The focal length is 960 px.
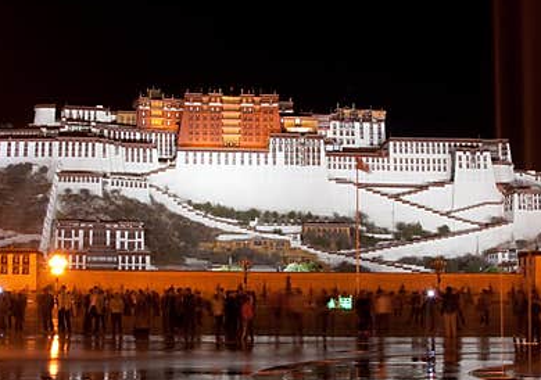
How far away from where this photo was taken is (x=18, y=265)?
4902 centimetres

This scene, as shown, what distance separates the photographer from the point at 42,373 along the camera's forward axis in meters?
13.4

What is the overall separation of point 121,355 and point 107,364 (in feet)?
7.12

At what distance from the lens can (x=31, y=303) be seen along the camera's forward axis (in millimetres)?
41243

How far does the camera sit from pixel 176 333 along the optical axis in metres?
26.7

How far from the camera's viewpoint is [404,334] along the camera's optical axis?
1061 inches

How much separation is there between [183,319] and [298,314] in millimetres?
2992

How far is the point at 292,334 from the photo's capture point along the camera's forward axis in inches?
1041

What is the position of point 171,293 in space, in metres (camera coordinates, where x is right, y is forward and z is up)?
(-2.50, 24.06, -2.61)

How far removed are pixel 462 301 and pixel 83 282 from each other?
76.3 ft

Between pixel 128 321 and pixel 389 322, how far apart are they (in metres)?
9.07

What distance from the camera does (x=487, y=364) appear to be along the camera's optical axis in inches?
627

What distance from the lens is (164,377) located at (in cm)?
1287

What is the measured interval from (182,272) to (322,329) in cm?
2939

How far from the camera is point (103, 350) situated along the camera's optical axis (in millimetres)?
18959

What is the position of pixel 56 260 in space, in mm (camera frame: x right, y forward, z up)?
(-10599, 47294, -3476)

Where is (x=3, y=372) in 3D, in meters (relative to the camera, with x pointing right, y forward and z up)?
(-3.82, 13.57, -2.61)
